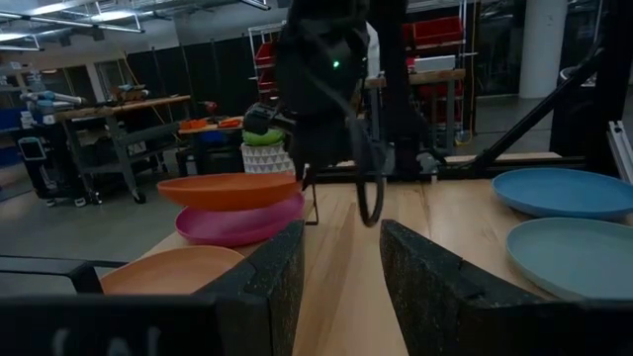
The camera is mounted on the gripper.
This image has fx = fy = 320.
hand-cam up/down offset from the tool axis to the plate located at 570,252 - Down by 0.170 metres.
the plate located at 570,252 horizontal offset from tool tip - Right by 0.311 metres.
